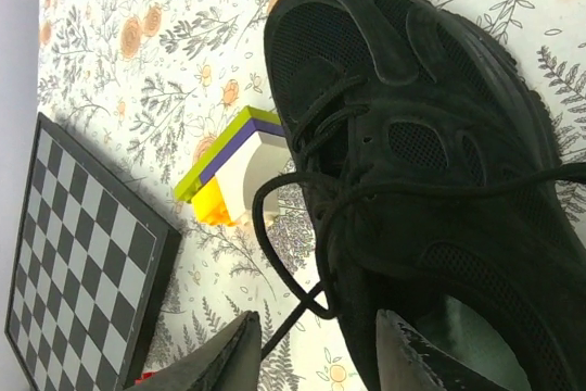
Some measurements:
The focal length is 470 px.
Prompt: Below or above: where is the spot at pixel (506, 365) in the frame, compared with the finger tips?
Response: below

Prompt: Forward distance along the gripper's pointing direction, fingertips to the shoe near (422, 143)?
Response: 5.6 centimeters

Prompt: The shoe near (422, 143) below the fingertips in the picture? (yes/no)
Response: no

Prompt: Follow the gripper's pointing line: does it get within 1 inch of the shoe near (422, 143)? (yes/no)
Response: no

